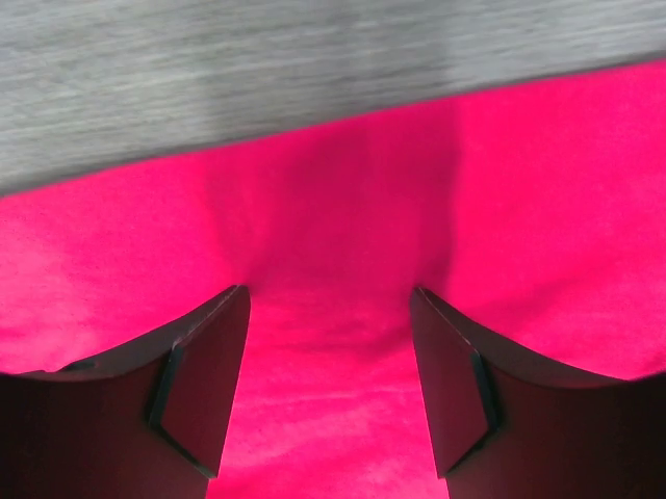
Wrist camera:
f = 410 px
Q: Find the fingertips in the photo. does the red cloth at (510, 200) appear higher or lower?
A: Higher.
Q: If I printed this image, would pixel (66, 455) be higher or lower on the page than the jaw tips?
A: Lower.
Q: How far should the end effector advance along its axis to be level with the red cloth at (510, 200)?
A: 16 mm.
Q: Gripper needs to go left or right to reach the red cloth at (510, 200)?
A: Right.
